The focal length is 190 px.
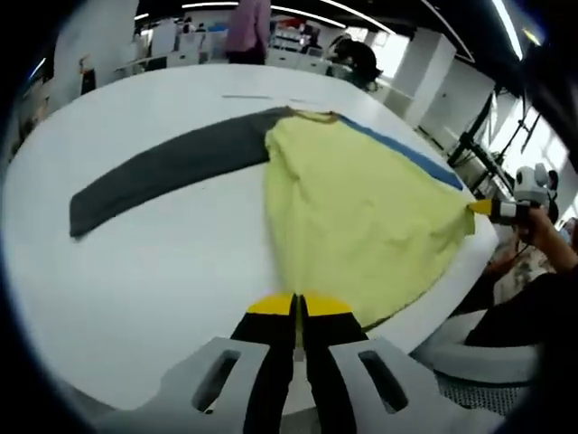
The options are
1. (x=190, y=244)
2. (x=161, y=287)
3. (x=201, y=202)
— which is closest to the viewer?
(x=161, y=287)

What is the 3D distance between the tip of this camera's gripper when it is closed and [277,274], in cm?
4.4

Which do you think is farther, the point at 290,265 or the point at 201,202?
the point at 201,202

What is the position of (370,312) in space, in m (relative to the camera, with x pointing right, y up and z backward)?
(0.064, -0.087, -0.142)

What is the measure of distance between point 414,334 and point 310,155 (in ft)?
0.850

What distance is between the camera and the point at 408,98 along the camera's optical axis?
282.5 centimetres

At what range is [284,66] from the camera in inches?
69.88

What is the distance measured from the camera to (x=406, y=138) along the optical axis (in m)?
0.522

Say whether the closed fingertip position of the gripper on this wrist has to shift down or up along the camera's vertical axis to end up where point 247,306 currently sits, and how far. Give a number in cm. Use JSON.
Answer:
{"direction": "down", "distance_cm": 2.7}

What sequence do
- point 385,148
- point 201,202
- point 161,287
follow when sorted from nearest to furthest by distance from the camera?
1. point 161,287
2. point 201,202
3. point 385,148

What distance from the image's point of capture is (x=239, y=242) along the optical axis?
175 millimetres

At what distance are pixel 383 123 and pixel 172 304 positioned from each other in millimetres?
684

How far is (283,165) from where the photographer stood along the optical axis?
0.786 feet

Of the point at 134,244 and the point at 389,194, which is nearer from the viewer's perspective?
the point at 134,244

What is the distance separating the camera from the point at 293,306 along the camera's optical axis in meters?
0.099

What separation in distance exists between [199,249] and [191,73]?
78.7 cm

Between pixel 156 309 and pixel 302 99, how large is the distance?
56.6cm

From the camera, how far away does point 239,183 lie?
22.3cm

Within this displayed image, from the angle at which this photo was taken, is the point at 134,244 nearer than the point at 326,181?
Yes

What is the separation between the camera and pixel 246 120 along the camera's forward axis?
0.322 meters

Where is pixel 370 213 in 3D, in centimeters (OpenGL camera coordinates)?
(8.5, -0.2, -21.1)

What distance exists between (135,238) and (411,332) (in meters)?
0.306

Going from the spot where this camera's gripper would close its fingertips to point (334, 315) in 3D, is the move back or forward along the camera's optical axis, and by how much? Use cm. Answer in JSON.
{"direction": "back", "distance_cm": 3.8}

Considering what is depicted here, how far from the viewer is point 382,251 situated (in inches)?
7.17

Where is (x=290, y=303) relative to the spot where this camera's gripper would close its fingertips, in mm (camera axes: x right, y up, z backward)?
(-1, -1, 24)

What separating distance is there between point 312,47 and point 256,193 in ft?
14.085

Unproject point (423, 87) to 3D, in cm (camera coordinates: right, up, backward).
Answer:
(263.9, 262.6, -272.6)
